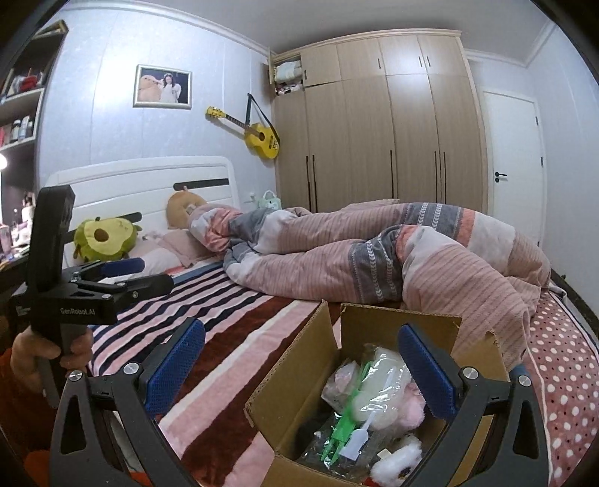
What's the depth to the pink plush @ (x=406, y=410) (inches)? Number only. 6.4
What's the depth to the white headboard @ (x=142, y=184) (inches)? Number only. 43.8
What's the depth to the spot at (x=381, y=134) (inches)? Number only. 70.8
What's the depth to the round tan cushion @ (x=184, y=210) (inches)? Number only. 51.6
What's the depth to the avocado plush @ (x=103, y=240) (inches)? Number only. 30.7
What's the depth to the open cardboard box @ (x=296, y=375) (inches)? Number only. 7.2
